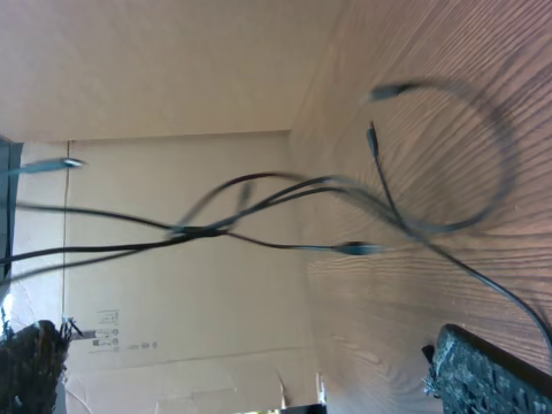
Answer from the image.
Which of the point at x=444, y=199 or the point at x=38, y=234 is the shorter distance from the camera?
point at x=444, y=199
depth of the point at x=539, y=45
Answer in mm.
257
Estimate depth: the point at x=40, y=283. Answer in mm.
1013
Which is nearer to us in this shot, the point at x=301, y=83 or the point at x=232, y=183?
point at x=301, y=83
